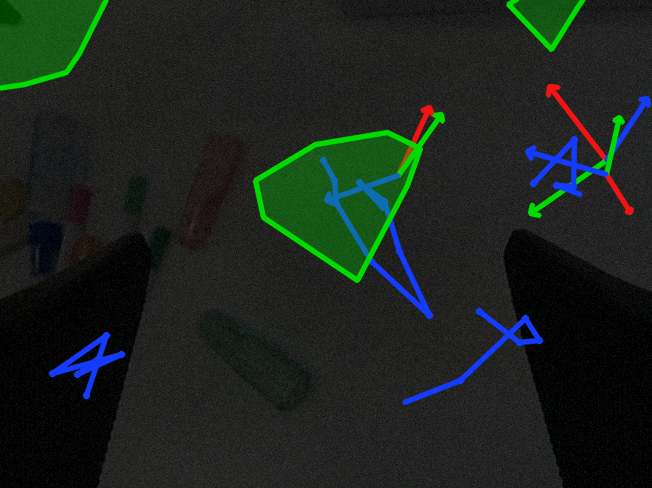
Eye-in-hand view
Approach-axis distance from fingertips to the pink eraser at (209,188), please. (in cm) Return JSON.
{"answer_cm": 17.7}
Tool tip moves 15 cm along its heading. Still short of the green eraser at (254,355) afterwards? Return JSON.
{"answer": false}
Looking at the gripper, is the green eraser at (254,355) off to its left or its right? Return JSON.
{"answer": "left"}
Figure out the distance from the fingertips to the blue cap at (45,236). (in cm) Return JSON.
{"answer_cm": 36.4}
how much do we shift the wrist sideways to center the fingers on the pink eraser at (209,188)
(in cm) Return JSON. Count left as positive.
{"left_cm": 8.6}
